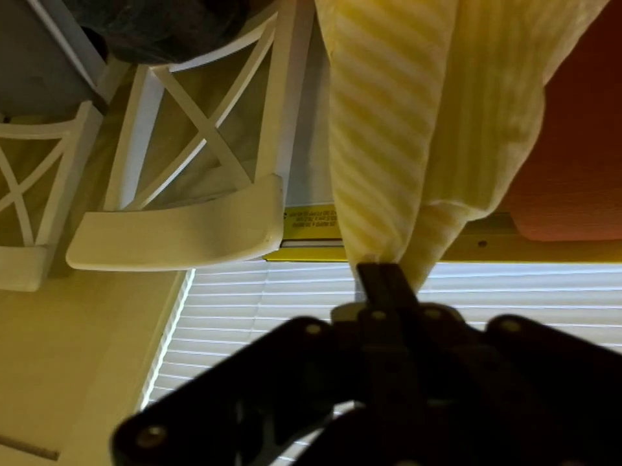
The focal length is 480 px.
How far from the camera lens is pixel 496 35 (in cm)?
17.6

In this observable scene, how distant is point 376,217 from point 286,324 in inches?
2.43

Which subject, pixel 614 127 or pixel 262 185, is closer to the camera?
pixel 614 127

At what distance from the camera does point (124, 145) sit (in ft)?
2.62

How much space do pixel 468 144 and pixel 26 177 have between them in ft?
3.99

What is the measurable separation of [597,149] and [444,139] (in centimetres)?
33.9

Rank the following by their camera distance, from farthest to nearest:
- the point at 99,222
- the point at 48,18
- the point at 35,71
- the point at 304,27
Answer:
the point at 35,71 > the point at 48,18 > the point at 99,222 > the point at 304,27

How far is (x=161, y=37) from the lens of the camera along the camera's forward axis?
715mm

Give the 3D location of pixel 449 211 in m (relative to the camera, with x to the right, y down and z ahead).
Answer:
(0.053, -0.008, 0.184)

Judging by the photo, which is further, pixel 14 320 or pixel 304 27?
pixel 14 320

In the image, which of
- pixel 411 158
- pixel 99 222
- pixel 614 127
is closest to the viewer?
pixel 411 158

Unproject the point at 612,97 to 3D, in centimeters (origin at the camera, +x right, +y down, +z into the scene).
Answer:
(26.8, -12.1, 43.3)

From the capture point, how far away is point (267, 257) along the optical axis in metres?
0.69

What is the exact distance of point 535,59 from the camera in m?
0.18

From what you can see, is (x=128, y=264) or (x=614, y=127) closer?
(x=614, y=127)

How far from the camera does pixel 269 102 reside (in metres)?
0.63

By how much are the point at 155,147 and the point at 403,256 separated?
732 mm

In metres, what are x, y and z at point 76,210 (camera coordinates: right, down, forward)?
(-0.527, -0.050, 1.052)

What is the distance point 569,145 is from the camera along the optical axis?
1.483 ft

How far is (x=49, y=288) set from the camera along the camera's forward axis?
99.4 cm

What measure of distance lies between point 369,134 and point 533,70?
0.217ft

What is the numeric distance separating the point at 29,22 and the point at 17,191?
37.8 centimetres

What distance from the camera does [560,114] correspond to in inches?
17.85
